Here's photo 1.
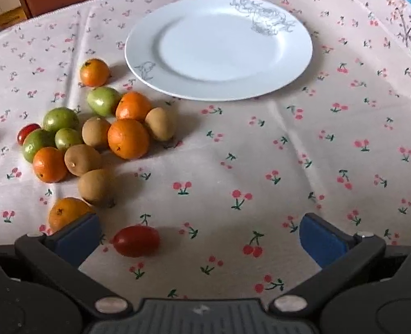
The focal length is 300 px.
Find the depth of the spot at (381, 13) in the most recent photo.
25.7 cm
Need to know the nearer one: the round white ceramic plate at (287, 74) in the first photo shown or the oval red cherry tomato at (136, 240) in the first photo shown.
The oval red cherry tomato
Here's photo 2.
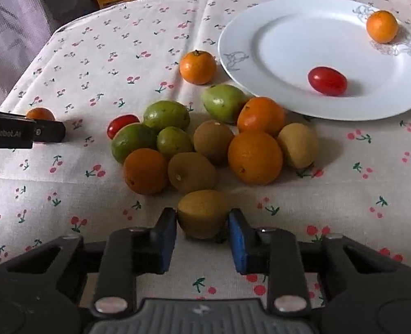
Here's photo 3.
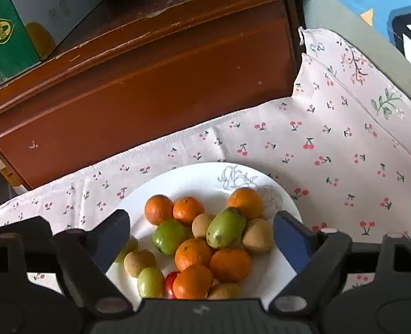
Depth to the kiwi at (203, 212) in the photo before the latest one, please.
13.8 cm
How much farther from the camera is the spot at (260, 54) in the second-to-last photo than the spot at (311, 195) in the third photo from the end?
4.8 cm
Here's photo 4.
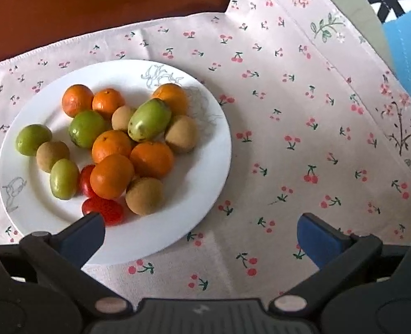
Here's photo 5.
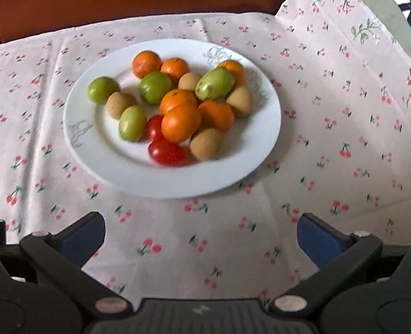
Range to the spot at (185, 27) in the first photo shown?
33.9 cm
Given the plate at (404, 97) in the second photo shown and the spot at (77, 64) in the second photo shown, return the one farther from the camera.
The spot at (77, 64) in the second photo shown
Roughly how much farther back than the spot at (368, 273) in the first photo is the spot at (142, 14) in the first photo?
29.9 cm
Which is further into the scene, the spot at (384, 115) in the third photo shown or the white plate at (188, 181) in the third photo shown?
The white plate at (188, 181) in the third photo shown
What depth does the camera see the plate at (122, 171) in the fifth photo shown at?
23.5 cm
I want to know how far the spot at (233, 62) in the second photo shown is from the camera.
24.5 cm
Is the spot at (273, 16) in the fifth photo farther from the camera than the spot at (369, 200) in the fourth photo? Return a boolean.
True
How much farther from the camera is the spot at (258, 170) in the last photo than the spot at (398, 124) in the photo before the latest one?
6.5 cm
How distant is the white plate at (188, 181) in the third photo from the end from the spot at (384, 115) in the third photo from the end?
20.9 cm
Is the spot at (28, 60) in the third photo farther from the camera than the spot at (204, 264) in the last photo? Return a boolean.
True
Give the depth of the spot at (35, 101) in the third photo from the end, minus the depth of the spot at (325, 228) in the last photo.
22.5 cm
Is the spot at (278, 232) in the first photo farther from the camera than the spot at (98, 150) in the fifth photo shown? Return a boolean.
False
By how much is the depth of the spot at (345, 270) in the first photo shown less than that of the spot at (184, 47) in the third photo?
25.5 cm
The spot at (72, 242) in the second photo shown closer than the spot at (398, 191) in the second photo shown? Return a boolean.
True
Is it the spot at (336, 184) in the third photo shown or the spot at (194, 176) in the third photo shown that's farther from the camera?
The spot at (194, 176) in the third photo shown
